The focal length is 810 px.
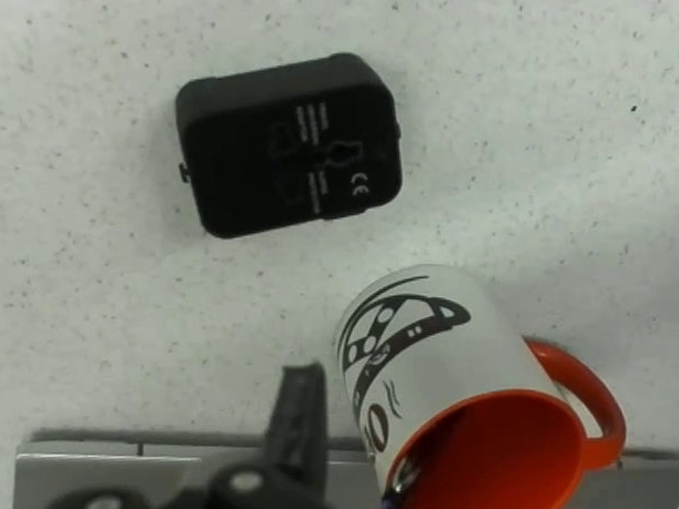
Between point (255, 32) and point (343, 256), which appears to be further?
point (343, 256)

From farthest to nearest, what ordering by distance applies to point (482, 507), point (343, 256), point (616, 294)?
point (616, 294) > point (343, 256) > point (482, 507)

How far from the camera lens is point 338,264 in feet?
1.180

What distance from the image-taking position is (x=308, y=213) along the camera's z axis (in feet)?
0.991

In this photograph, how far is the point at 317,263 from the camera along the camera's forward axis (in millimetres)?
357

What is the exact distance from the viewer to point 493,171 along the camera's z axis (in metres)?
0.354

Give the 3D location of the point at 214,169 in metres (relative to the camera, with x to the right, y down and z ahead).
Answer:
(-0.043, -0.029, 0.287)

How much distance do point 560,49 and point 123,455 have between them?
0.837ft

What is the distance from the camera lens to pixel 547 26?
1.081ft

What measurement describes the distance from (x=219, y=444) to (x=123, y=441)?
44mm

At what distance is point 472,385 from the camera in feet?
0.953

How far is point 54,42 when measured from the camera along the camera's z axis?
0.971 ft

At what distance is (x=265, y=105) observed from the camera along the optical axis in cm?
28.3

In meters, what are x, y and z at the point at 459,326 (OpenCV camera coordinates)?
(0.048, 0.029, 0.323)

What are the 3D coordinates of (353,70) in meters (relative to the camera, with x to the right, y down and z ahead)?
(0.005, -0.066, 0.299)

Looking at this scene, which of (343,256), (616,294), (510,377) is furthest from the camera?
(616,294)

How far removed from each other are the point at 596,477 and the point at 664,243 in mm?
133

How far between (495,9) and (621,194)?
11.0cm

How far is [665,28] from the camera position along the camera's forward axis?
1.116 ft

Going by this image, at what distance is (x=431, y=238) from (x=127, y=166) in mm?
133

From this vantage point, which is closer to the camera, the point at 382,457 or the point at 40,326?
the point at 382,457

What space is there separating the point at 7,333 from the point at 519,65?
0.238m

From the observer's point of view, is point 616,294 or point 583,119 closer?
point 583,119
